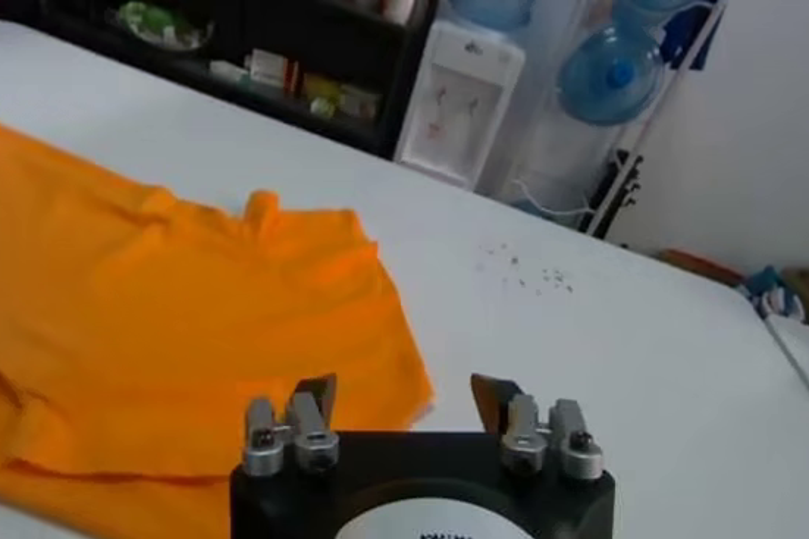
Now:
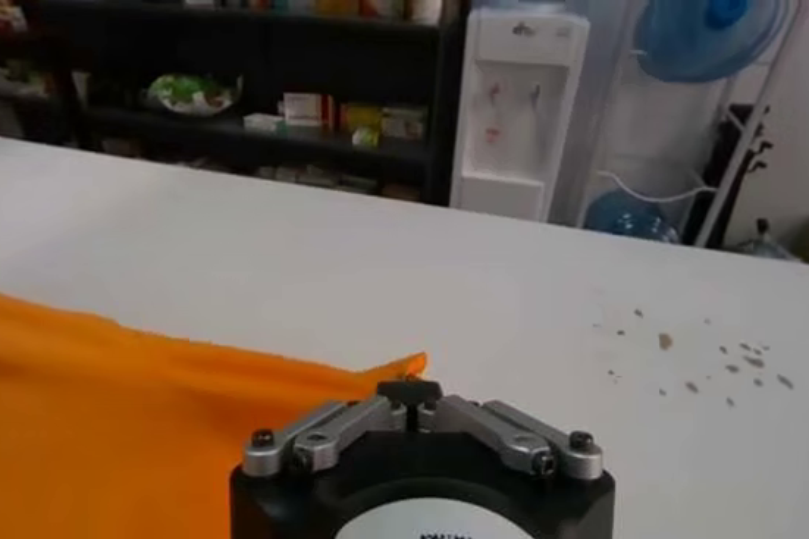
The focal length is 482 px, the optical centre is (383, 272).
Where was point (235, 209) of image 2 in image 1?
[248, 133]
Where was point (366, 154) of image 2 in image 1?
[322, 122]
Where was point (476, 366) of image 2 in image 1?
[407, 250]
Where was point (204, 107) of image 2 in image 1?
[172, 43]
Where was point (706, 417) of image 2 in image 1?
[524, 294]
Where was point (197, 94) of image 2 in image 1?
[168, 28]
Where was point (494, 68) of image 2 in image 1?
[444, 73]
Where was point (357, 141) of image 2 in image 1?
[315, 109]
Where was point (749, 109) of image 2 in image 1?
[626, 154]
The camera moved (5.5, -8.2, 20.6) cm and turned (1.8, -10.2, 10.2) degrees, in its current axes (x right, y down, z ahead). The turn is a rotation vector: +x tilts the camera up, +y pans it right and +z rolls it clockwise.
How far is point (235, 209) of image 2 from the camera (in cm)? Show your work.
Same point in image 1: (248, 133)
Lens distortion: small
Corrected for the turn = (248, 133) rotated by (-1.8, 10.2, -10.2) degrees = (317, 171)
Parallax in x = 317 - 235 = 82 px
Pixels from centre = 317 - 383 = -66 px
Depth = (focal length · move right - pixels from centre · move ahead) / parallax = (482 · 5.5 - (-66) · 20.6) / 82 = (2651 - (-1359.6)) / 82 = 4010.6 / 82 = 48.9 cm
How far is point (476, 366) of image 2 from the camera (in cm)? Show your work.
Same point in image 1: (407, 250)
Lens distortion: small
Corrected for the turn = (407, 250) rotated by (-1.8, 10.2, -10.2) degrees = (491, 253)
Parallax in y = 253 - 366 = -113 px
Pixels from centre = 253 - 272 = -19 px
Depth = (focal length · move down - pixels from centre · move ahead) / parallax = (482 · (-8.2) - (-19) · 20.6) / (-113) = (-3952.4 - (-391.4)) / (-113) = -3561 / (-113) = 31.5 cm
